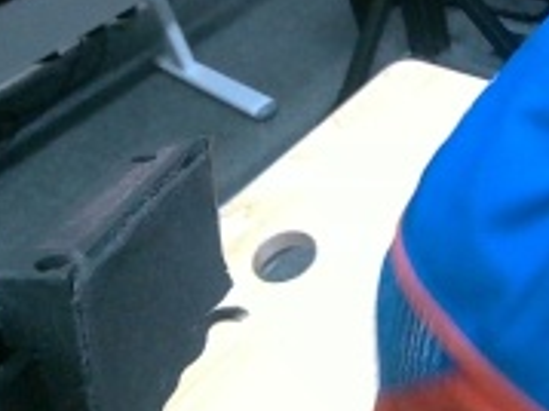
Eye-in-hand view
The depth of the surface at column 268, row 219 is 0.54 m.
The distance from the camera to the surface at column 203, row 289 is 0.10 m.
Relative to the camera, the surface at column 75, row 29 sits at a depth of 1.72 m.
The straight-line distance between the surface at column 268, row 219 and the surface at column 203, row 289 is 0.44 m.
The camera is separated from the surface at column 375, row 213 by 0.51 m.
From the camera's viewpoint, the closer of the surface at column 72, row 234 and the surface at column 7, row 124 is the surface at column 72, row 234.
